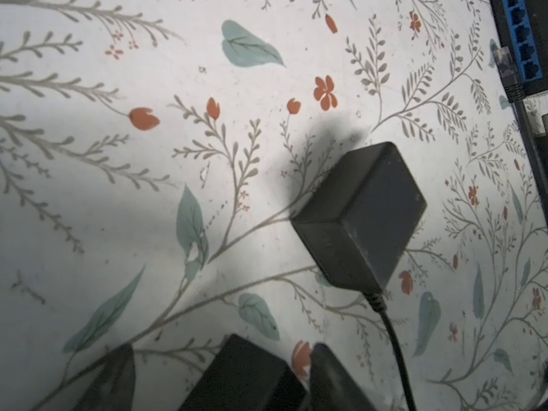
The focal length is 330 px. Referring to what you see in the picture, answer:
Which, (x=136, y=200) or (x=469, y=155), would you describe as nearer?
(x=136, y=200)

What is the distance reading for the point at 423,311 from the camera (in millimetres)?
197

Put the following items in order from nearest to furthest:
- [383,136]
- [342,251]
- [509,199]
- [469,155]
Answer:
[342,251], [383,136], [469,155], [509,199]

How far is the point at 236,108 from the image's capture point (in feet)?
0.422

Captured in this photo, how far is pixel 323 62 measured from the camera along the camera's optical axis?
163 mm

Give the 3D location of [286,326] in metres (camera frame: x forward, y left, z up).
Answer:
(0.137, -0.004, -0.043)

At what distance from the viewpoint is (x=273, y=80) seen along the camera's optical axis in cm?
14.2

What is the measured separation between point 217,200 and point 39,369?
70 mm

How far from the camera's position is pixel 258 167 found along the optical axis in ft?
0.438

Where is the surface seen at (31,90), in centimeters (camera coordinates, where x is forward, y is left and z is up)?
(8.3, 6.9, 3.1)

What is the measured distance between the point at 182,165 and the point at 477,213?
214mm

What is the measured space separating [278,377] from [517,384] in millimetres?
230

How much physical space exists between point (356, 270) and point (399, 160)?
47 mm

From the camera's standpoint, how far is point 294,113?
14.9 centimetres

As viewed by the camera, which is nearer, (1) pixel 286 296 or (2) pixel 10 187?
(2) pixel 10 187

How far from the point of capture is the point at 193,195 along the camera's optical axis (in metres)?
0.114

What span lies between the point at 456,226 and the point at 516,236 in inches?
3.45

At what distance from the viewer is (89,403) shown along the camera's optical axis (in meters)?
0.070

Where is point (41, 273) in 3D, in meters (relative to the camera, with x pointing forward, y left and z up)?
(0.084, 0.063, -0.017)

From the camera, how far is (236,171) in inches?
4.98

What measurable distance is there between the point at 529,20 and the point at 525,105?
0.069 m

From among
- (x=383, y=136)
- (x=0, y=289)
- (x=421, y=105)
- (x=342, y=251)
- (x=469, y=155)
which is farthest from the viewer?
(x=469, y=155)

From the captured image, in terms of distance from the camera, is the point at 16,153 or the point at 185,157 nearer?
the point at 16,153
